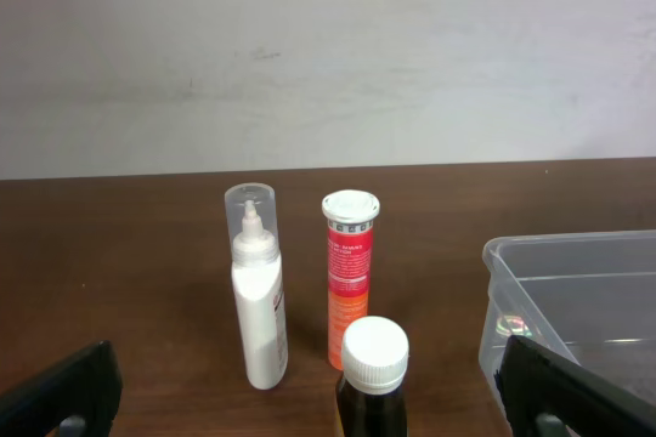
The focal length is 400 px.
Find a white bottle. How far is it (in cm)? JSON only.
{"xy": [256, 266], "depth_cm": 24.3}
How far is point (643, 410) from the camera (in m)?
0.060
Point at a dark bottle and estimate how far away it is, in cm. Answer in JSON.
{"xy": [375, 345], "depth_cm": 17.5}
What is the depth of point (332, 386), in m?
0.286
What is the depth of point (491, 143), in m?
0.614
